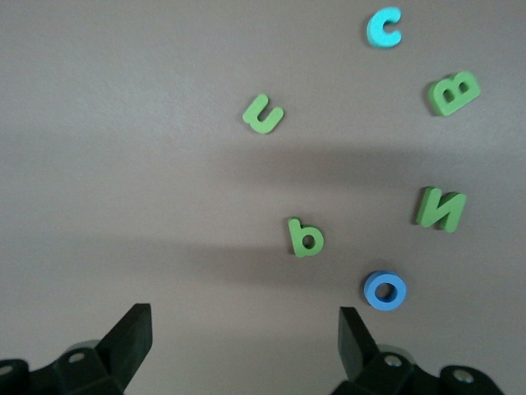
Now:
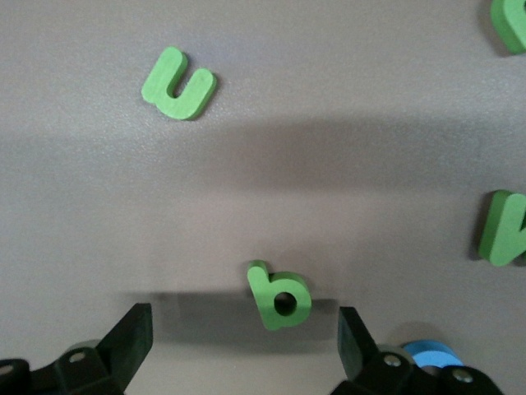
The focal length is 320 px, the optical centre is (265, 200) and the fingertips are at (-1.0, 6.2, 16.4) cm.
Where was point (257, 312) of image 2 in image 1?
[290, 247]
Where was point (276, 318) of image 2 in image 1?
[303, 250]
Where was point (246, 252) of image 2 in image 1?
[288, 211]
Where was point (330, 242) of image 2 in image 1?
[336, 209]
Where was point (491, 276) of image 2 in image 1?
[421, 233]
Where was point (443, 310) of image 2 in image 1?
[395, 252]
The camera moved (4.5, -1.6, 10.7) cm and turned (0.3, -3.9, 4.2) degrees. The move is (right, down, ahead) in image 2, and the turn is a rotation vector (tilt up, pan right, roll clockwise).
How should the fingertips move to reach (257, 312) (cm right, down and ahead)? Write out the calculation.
Match in image 1: (290, 247)
Lens distortion: small
Corrected for the turn = (290, 247) rotated by (-0.3, 3.9, -4.2) degrees = (316, 246)
Parallax in y = 246 − 312 = -66 px
Pixels from centre = 246 − 200 = 46 px
Depth = (focal length × move down − pixels from centre × move ahead) ÷ parallax = (320 × (-1.6) − 46 × 10.7) ÷ (-66) = (-512 − 492.2) ÷ (-66) = -1004.2 ÷ (-66) = 15.2 cm
Right of the camera = (x − centre x) × depth ÷ focal length = (257 − 265) × 15.2 ÷ 320 = -0.4 cm
Down from the camera = (y − centre y) × depth ÷ focal length = (312 − 200) × 15.2 ÷ 320 = 5.3 cm
From the fingertips = (right, down, depth) − fingertips = (-0.4, 5.3, 15.2) − (-1.0, 6.2, 16.4) = (0.6, -0.9, -1.2) cm
Between the fingers? yes
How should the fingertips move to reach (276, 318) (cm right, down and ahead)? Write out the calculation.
Match in image 1: (303, 250)
Lens distortion: small
Corrected for the turn = (303, 250) rotated by (-0.3, 3.9, -4.2) degrees = (329, 249)
Parallax in y = 249 − 318 = -69 px
Pixels from centre = 249 − 200 = 49 px
Depth = (focal length × move down − pixels from centre × move ahead) ÷ parallax = (320 × (-1.6) − 49 × 10.7) ÷ (-69) = (-512 − 524.3) ÷ (-69) = -1036.3 ÷ (-69) = 15.0 cm
Right of the camera = (x − centre x) × depth ÷ focal length = (276 − 265) × 15.0 ÷ 320 = 0.5 cm
Down from the camera = (y − centre y) × depth ÷ focal length = (318 − 200) × 15.0 ÷ 320 = 5.5 cm
From the fingertips = (right, down, depth) − fingertips = (0.5, 5.5, 15.0) − (-1.0, 6.2, 16.4) = (1.5, -0.7, -1.4) cm
Between the fingers? yes
